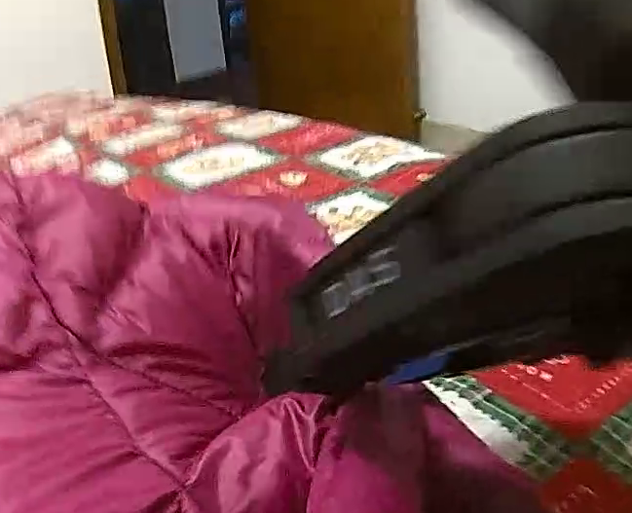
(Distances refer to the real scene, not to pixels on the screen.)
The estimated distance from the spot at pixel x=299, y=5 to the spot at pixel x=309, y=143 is 2.1 metres.
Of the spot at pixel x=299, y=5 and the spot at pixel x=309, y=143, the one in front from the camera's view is the spot at pixel x=309, y=143.
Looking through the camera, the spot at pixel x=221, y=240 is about 0.2 metres away.
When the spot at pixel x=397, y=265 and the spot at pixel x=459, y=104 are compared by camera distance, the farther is the spot at pixel x=459, y=104.
